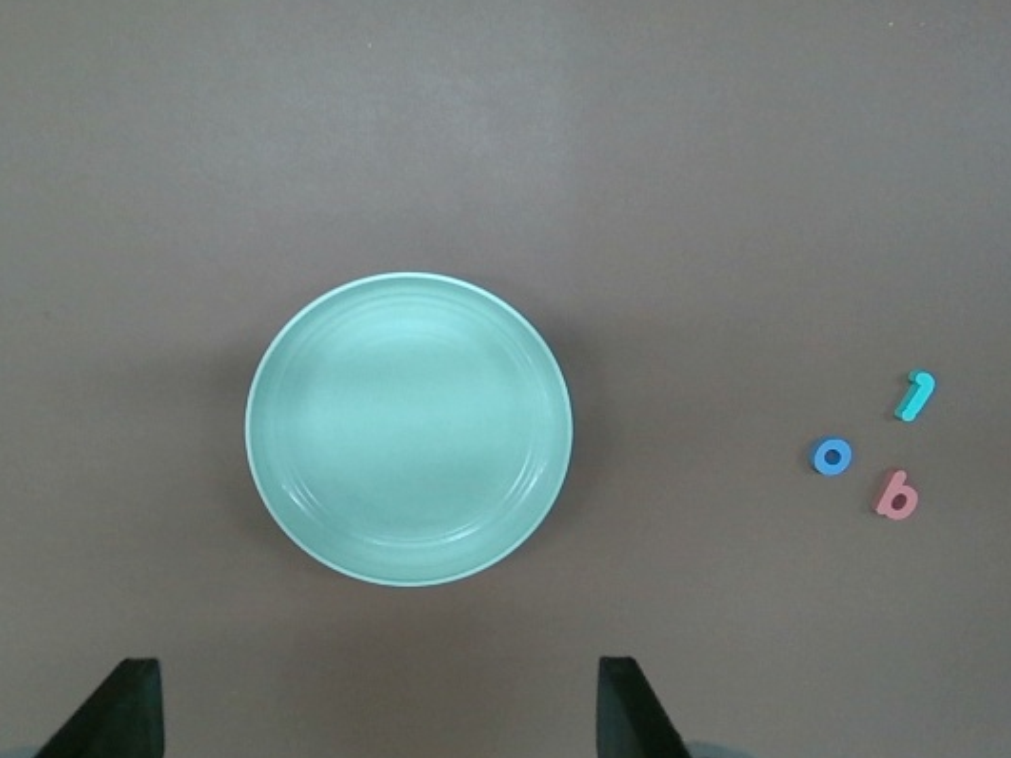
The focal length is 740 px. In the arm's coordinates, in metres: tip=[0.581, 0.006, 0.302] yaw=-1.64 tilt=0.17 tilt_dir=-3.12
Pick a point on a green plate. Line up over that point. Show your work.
Green plate: at (408, 416)
Spot straight below the gripper: (403, 371)
Offset right in the image ≈ 0.002 m
Offset up in the image ≈ -0.028 m
Image right, in the arm's axes = (cos(yaw), sin(yaw)) = (cos(-1.64), sin(-1.64)) = (-0.069, -0.998)
Image up, in the arm's axes = (-sin(yaw), cos(yaw)) = (0.998, -0.069)
Move = offset right × image right + offset up × image up = 0.002 × (-0.069, -0.998) + (-0.028) × (0.998, -0.069) = (-0.028, 0.000) m
New position = tip + move = (0.581, 0.006) + (-0.028, 0.000) = (0.553, 0.006) m
Length of the move = √((-0.028)² + 0.000²) = 0.028 m
Lined up before moving (within 0.02 m)? 0.028 ≥ 0.02, so no
